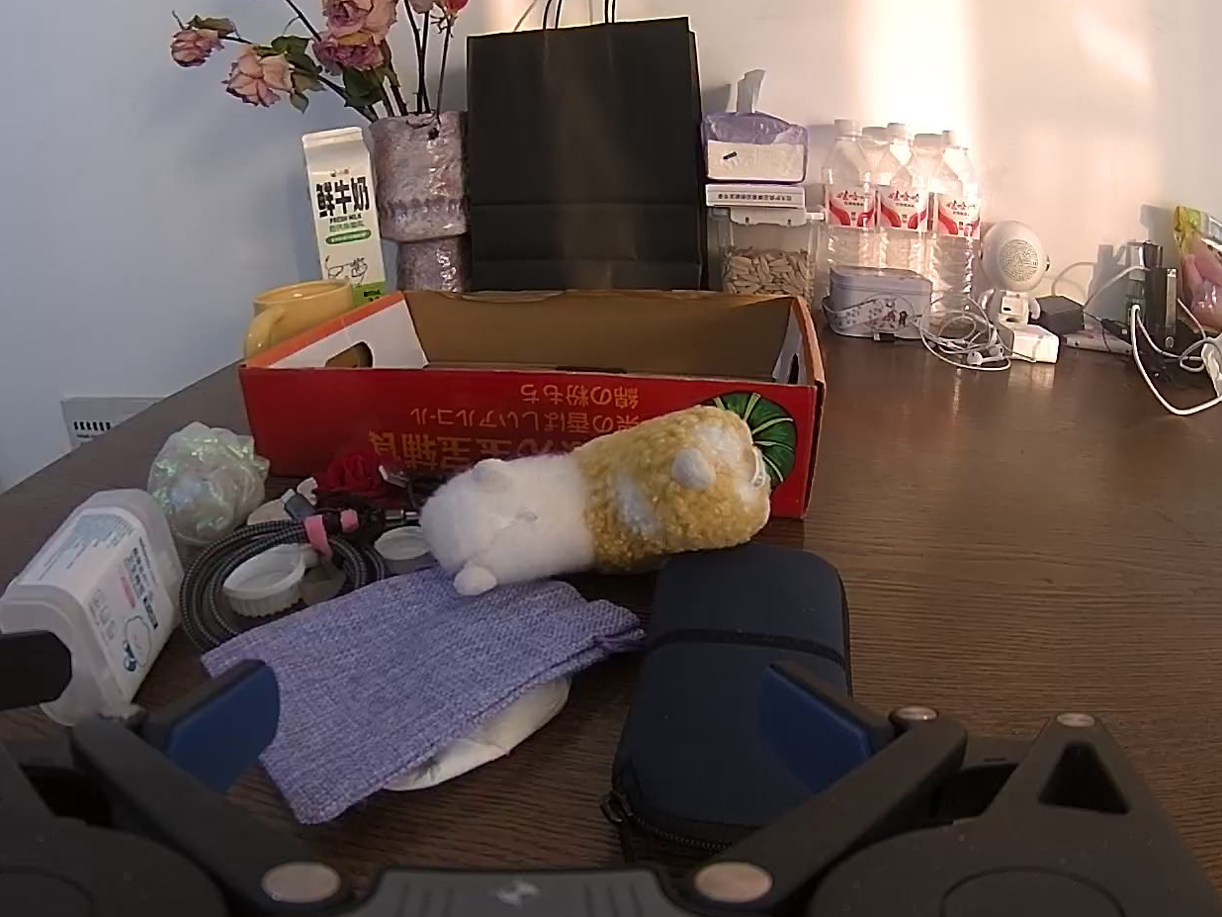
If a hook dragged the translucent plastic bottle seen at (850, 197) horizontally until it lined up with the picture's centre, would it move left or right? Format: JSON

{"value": "left"}

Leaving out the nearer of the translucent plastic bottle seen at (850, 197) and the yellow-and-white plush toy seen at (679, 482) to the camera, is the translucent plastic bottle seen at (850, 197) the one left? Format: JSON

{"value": "yes"}

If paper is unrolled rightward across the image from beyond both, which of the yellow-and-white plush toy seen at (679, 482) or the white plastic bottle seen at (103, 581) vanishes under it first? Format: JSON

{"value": "the white plastic bottle"}

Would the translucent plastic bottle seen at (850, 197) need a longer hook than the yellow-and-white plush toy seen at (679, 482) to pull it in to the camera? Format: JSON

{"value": "yes"}

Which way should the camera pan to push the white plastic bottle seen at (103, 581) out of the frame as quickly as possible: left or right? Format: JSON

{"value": "right"}

